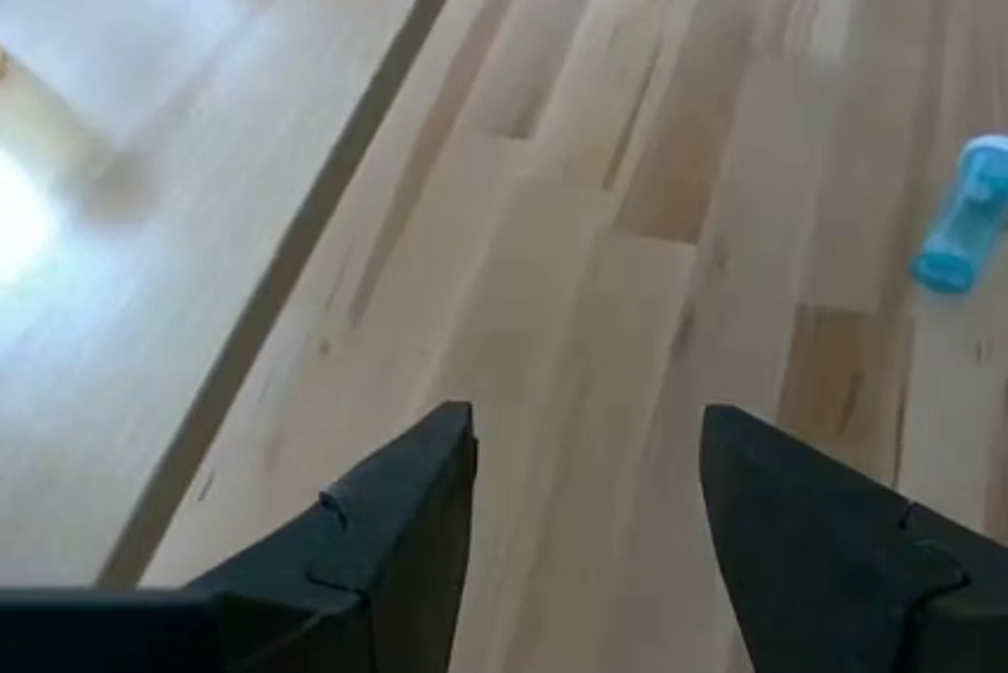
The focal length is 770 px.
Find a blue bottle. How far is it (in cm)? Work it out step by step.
Position in the image: (995, 168)
Endpoints: (948, 202), (1001, 228)
Size in the image = sqrt((1001 - 948)**2 + (228 - 202)**2) = 59 px
Physical size ~ 2.2 cm
Depth = focal length * physical size / size in the image = 770 * 2.2 / 59 = 28.7 cm
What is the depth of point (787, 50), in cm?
37.3
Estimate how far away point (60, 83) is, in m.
0.222
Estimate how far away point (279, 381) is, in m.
0.334
